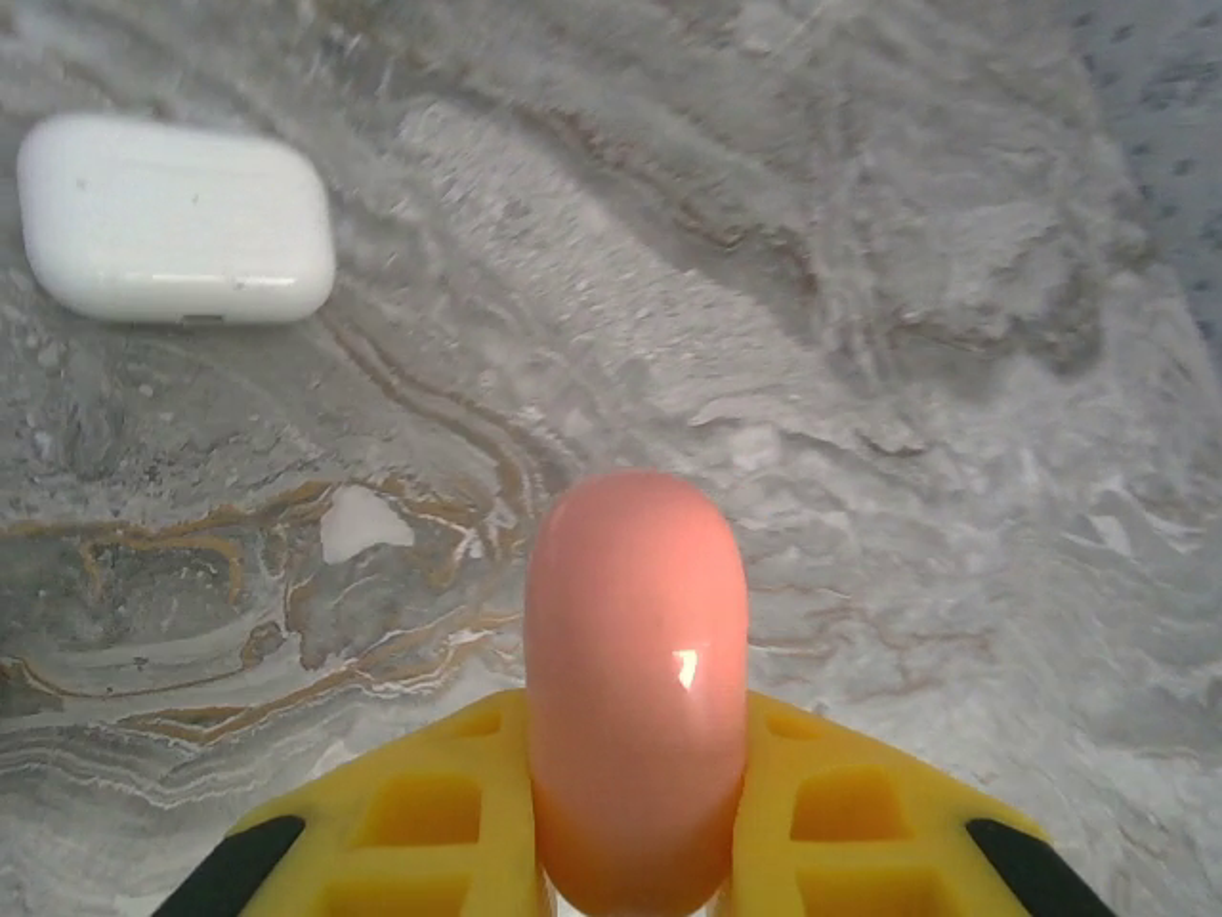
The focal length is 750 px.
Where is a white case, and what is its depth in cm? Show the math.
Position in the image: (174, 218)
Edges: (176, 127), (176, 323)
Apparent size = 323 - 127 = 196 px
Real size ~ 4.2 cm
Depth = focal length * real size / apparent size = 750 * 4.2 / 196 = 16.1 cm
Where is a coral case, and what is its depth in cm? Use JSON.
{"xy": [634, 690], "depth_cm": 6.1}
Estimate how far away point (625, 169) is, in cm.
25.8
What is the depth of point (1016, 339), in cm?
37.3
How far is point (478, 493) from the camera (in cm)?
19.5
